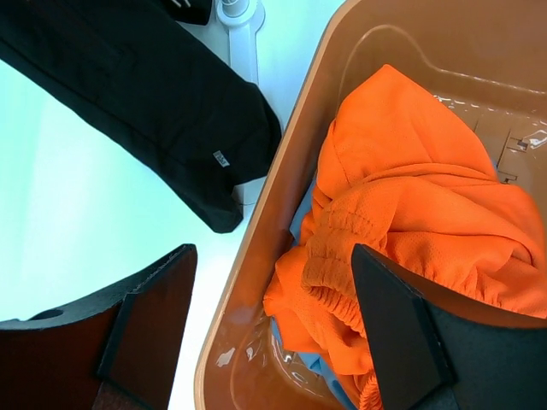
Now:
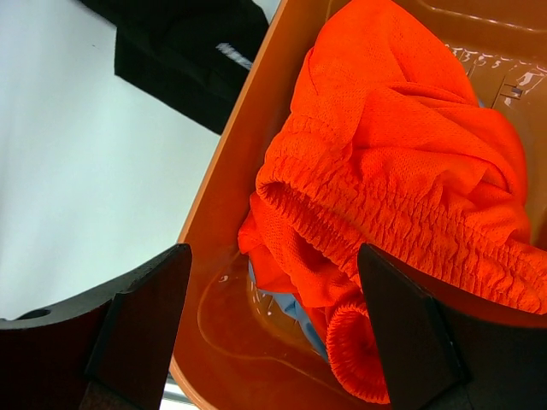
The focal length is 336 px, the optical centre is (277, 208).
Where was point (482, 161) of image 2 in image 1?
[508, 240]
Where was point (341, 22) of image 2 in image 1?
[362, 100]
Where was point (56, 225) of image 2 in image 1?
[68, 278]
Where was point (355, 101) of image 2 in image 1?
[390, 194]
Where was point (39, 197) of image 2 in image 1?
[49, 250]
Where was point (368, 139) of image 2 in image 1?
[400, 223]
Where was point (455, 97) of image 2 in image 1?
[476, 174]
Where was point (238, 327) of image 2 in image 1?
[266, 388]
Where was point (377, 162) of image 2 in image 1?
[411, 248]
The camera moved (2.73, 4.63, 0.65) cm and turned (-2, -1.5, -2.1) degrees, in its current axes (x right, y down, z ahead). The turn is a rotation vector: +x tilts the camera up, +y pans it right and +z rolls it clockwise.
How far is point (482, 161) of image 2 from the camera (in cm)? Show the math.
Match in image 1: (508, 240)
Lens distortion: small
Corrected for the turn = (508, 240) rotated by (2, 1.5, 2.1) degrees = (519, 237)
Disparity in y = 237 − 161 = 76 px
Pixels from centre = 237 − 208 = 29 px
Depth = (focal length × move down − pixels from centre × move ahead) / disparity = (336 × 4.63 − 29 × 0.65) / 76 = (1555.68 − 18.85) / 76 = 1536.83 / 76 = 20.2 cm
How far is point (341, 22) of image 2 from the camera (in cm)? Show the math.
Match in image 1: (362, 100)
Lens distortion: small
Corrected for the turn = (362, 100) rotated by (2, 1.5, 2.1) degrees = (377, 90)
Disparity in y = 90 − 22 = 68 px
Pixels from centre = 90 − 208 = -118 px
Depth = (focal length × move down − pixels from centre × move ahead) / disparity = (336 × 4.63 − (-118) × 0.65) / 68 = (1555.68 − (-76.7)) / 68 = 1632.38 / 68 = 24.0 cm
